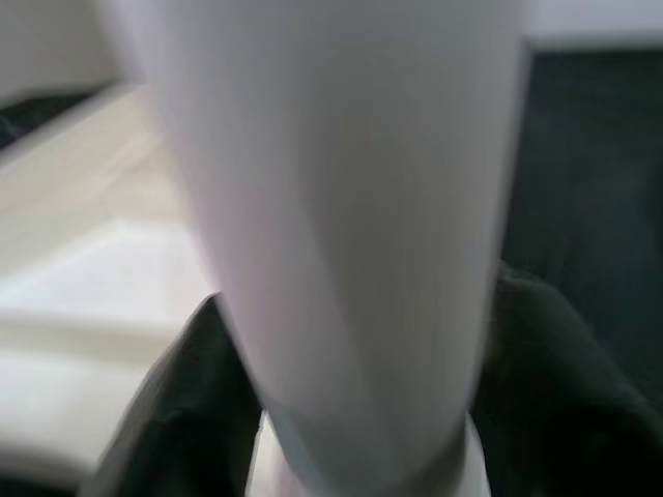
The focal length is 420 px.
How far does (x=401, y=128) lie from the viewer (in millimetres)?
49

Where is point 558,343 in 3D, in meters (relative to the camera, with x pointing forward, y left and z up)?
(0.059, -0.032, -0.014)

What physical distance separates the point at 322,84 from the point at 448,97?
0.59 inches

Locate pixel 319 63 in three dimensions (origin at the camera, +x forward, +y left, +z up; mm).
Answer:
(45, 1, 19)

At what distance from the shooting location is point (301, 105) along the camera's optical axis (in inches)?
1.85

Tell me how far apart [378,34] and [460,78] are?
0.039 ft

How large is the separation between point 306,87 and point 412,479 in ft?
0.184

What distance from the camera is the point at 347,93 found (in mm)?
46

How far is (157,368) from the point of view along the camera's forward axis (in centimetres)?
6.2

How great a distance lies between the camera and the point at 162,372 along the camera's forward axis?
61 millimetres

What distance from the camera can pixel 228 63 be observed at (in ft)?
0.156

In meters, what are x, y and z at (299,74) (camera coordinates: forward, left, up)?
(0.046, 0.003, 0.018)

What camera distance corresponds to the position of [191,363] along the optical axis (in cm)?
6.0

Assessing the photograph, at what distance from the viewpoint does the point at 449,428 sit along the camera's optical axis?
2.40 inches

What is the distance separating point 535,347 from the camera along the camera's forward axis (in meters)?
0.059

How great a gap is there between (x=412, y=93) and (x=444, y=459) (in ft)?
0.171

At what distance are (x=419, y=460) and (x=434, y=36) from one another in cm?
5.6
